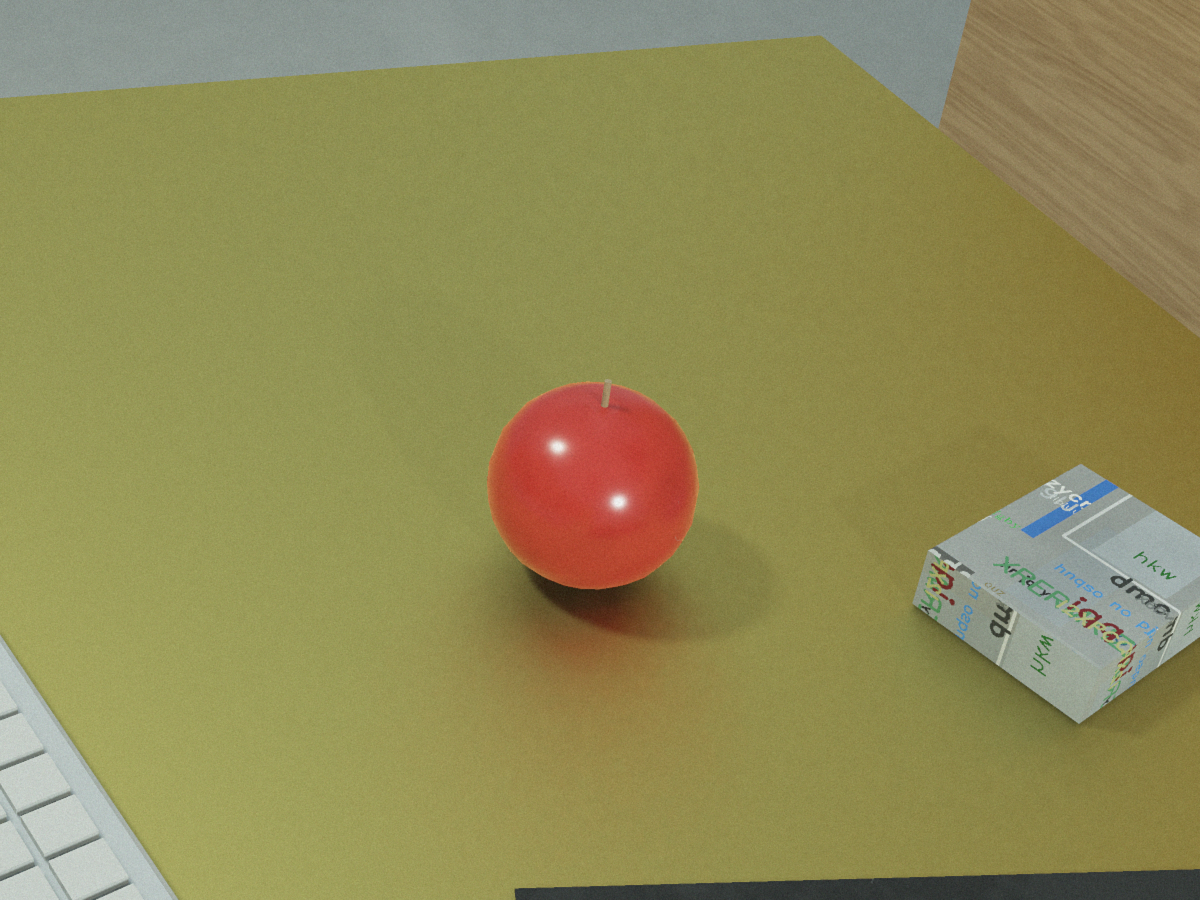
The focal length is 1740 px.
<question>camera to the box near (1069, 590) distance pls
A rough figure will do.</question>
<answer>~61 centimetres</answer>
<question>Could you estimate how far the surface at (503, 188) is from the camera? A rough figure will do.</question>
<answer>~86 centimetres</answer>
<question>Which is nearest the camera out of the surface at (200, 670) and the surface at (19, 899)?</question>
<answer>the surface at (19, 899)</answer>
<question>Find the distance between the surface at (110, 803) and the camera. A rough figure will do.</question>
<answer>~50 centimetres</answer>
